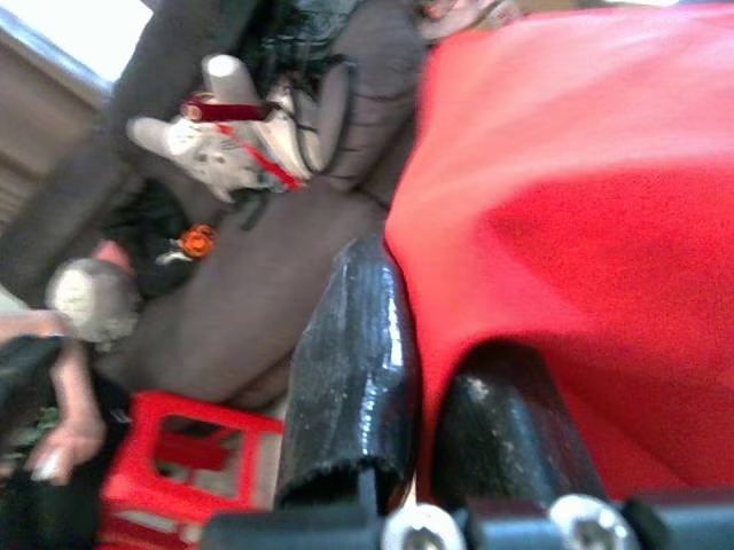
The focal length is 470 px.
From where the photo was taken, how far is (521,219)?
2.46 inches

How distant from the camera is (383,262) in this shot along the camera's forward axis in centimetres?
7.0

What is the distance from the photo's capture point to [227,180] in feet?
3.76

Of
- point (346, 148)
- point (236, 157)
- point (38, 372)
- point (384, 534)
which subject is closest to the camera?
point (384, 534)

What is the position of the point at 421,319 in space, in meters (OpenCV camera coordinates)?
(0.008, 0.007, 0.063)

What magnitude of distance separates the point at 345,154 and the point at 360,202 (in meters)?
0.11

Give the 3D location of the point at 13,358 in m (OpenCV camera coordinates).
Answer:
(-0.179, 0.046, 0.233)

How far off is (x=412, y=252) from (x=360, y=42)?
0.87 metres

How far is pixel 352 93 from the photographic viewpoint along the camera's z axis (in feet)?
2.58

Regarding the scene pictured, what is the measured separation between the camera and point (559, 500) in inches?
2.36

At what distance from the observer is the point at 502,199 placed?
6.3 cm

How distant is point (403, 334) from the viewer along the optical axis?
6.1cm

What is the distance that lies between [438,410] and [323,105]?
0.86m

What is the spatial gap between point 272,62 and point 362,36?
20.2 cm

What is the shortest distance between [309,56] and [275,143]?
0.20 metres

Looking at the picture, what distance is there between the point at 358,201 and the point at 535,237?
0.82 m

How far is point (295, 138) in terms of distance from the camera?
0.90 m

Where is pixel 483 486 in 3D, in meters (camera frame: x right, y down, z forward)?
(0.017, 0.032, 0.066)

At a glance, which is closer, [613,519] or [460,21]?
[613,519]

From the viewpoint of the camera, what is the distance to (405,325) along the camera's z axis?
2.43 inches

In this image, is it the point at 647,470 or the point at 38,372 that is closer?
the point at 647,470

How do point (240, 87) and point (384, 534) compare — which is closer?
point (384, 534)

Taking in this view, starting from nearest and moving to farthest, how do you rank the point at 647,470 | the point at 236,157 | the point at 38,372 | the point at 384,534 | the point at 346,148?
1. the point at 384,534
2. the point at 647,470
3. the point at 38,372
4. the point at 346,148
5. the point at 236,157
